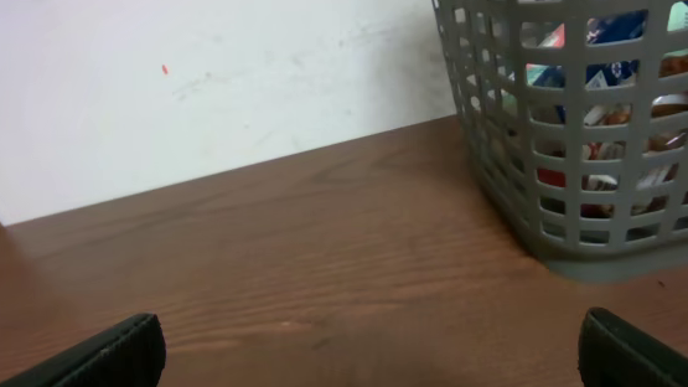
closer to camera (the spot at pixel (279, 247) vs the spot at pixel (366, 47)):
The spot at pixel (279, 247).
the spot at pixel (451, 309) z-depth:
30.3 cm.
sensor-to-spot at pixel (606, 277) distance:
28.7 cm.
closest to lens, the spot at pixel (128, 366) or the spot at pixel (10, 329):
The spot at pixel (128, 366).
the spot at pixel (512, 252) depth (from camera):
33.9 cm.
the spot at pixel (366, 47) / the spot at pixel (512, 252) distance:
35.3 cm.
